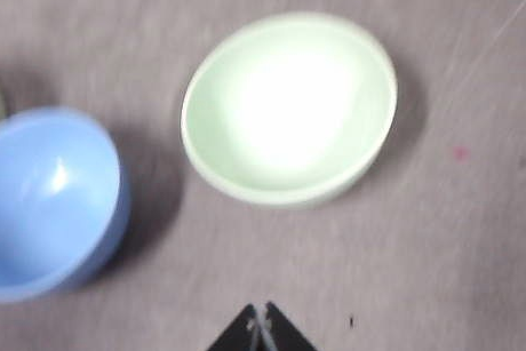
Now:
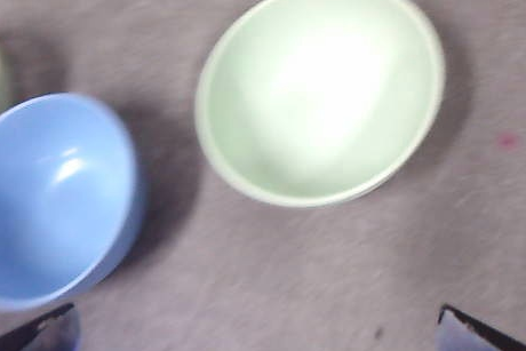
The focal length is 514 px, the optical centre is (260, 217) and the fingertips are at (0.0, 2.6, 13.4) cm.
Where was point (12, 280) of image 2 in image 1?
out of view
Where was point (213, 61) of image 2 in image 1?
[196, 82]
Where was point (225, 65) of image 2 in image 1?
[207, 87]
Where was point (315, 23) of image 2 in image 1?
[286, 57]
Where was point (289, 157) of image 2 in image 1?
[266, 167]
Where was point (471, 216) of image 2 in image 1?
[432, 217]
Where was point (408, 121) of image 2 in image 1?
[370, 134]
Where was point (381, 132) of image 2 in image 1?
[348, 144]
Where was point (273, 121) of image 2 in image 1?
[251, 137]
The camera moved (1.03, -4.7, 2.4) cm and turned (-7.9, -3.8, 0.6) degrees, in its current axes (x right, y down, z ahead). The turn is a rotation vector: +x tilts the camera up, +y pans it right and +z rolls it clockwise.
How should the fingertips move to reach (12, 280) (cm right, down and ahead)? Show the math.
Match in image 1: out of view, so can't triangulate
Depth by eye ≈ 34.0 cm
Right of the camera = (x - centre x) · depth / focal length = (12 - 260) · 34.0 / 514 = -16.4 cm
Down from the camera = (y - centre y) · depth / focal length = (280 - 217) · 34.0 / 514 = 4.2 cm
Offset = (right, down, depth) - fingertips = (-16.4, 4.2, 34.0) - (0.0, 2.6, 13.4) = (-16.4, 1.6, 20.6) cm
Between the fingers? no
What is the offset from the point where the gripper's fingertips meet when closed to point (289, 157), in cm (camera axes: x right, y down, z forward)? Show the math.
Match in image 1: (266, 167)
Lens distortion: small
Corrected for the turn = (266, 167) rotated by (7.9, 3.8, -0.6) degrees = (300, 93)
Parallax in y = 93 - 157 = -64 px
Pixels from centre = 93 - 217 = -124 px
Depth = (focal length · move down - pixels from centre · move ahead) / parallax = (514 · (-4.7) - (-124) · 2.4) / (-64) = (-2415.8 - (-297.6)) / (-64) = -2118.2 / (-64) = 33.1 cm
Right of the camera = (x - centre x) · depth / focal length = (289 - 260) · 33.1 / 514 = 1.9 cm
Down from the camera = (y - centre y) · depth / focal length = (157 - 217) · 33.1 / 514 = -3.9 cm
Offset = (right, down, depth) - fingertips = (1.9, -3.9, 33.1) - (0.0, 2.6, 13.4) = (1.9, -6.5, 19.7) cm
Between the fingers? no
